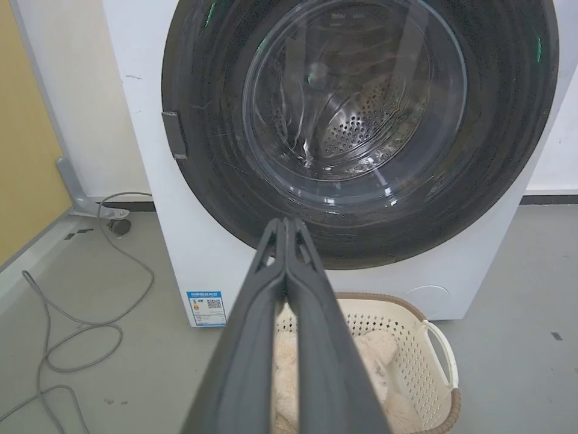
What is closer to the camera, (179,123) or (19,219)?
(179,123)

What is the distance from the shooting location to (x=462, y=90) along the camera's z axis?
39.5 cm

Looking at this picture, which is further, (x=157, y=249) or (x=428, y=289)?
(x=157, y=249)

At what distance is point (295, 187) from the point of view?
19.68 inches

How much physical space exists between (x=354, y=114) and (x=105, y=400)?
0.706 metres

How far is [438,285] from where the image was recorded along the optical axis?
1.957ft

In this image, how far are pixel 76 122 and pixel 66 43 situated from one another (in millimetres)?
240

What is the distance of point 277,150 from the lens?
0.476 m

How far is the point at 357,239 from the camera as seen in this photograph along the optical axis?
1.614 feet

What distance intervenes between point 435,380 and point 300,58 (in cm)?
52.8

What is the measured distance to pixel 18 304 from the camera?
0.780 meters

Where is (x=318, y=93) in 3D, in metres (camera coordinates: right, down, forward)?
(0.045, -0.184, 0.436)

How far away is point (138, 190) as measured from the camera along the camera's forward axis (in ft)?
3.602

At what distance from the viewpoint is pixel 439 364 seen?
46.6cm

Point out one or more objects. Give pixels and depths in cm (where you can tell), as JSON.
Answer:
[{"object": "grey cable", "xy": [90, 325]}, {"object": "white washing machine", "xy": [192, 264], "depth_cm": 55.9}, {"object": "washing machine door", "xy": [357, 120], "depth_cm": 46.2}, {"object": "floor", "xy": [541, 290], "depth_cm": 76.1}, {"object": "plush toy", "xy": [376, 352], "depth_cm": 53.3}, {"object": "cream basket", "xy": [442, 367]}]

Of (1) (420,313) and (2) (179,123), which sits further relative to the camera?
(1) (420,313)

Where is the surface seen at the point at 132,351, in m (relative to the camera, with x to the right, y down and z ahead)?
(-0.349, 0.300, 0.661)

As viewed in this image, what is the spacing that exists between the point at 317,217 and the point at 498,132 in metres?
0.285
